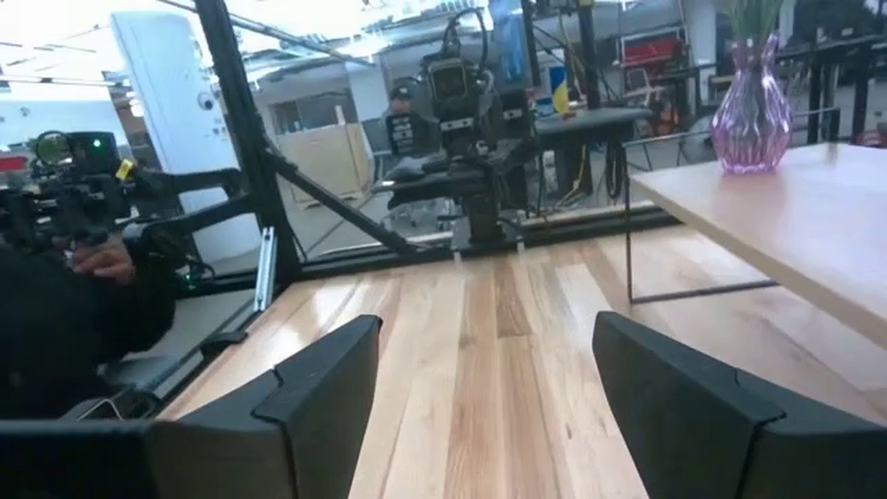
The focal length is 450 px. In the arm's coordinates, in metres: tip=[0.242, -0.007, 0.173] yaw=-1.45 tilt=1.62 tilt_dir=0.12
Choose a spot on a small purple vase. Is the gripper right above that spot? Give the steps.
Small purple vase: at (753, 117)
Going straight down, the gripper lands: below the image
Offset right in the image ~ 0.252 m
Offset up in the image ~ 0.296 m
Image right, in the arm's axes = (cos(yaw), sin(yaw)) = (cos(-1.45), sin(-1.45)) = (0.121, -0.993)
Image up, in the arm's axes = (-sin(yaw), cos(yaw)) = (0.993, 0.121)
Move = offset right * image right + offset up * image up = 0.252 * (0.121, -0.993) + 0.296 * (0.993, 0.121) = (0.324, -0.214) m
Target = tip + move = (0.242, -0.007) + (0.324, -0.214) = (0.566, -0.221) m
Distance to move = sqrt(0.324**2 + (-0.214)**2) = 0.388 m
Lined up (within 0.02 m)? 0.388 >= 0.02, so no
